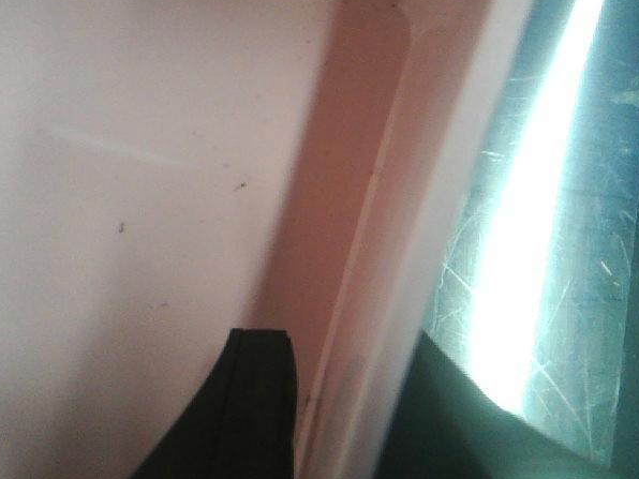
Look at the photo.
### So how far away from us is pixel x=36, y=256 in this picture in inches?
6.6 in

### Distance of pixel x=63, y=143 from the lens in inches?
6.5 in

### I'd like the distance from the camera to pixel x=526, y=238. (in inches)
7.6 in

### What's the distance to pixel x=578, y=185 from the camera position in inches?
7.7 in

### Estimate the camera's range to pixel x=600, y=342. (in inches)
7.4 in

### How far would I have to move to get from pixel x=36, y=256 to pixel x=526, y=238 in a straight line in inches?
6.5 in

